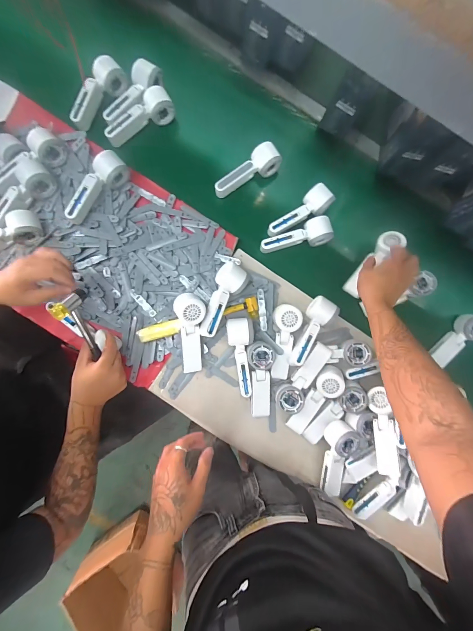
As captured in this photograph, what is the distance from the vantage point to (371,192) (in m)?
0.792

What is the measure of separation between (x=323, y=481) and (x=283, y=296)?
0.419 m

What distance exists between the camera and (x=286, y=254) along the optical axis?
0.751 meters

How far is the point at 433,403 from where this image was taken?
34.6 centimetres

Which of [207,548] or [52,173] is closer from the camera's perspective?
[207,548]

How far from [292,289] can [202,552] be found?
0.540 metres

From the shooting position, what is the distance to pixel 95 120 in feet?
2.118

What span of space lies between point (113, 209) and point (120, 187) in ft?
0.166

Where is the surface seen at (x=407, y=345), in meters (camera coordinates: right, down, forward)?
(0.259, 0.045, 0.429)

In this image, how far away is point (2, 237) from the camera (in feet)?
1.917

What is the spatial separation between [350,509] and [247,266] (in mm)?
583

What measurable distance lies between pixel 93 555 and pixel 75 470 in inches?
39.77

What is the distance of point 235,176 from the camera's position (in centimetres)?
64.9

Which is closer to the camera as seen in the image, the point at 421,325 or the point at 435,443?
the point at 435,443

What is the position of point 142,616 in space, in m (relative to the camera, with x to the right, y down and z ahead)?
(-0.114, 0.365, 0.344)

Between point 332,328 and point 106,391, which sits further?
point 332,328

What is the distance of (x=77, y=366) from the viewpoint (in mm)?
551

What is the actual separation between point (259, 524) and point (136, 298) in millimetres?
492

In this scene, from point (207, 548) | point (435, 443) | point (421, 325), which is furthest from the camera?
point (421, 325)

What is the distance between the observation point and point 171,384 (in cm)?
62.8

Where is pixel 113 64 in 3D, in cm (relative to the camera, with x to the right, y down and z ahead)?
(-27.2, -55.6, 62.8)

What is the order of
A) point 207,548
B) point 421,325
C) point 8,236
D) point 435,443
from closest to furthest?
point 435,443
point 207,548
point 8,236
point 421,325

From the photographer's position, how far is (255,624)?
29.2cm
